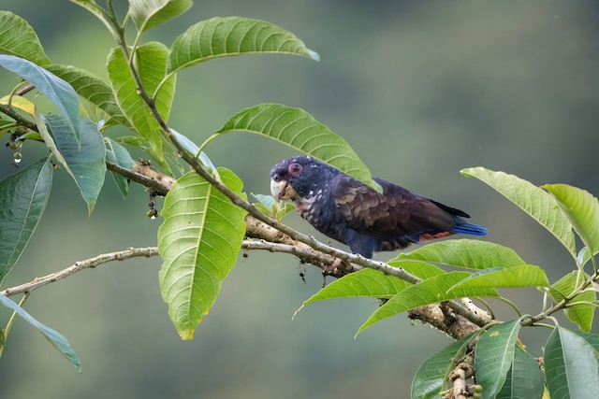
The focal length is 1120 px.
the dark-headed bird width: 0.09 metres.
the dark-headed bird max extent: 0.25 metres.
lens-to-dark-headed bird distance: 1.29 metres.
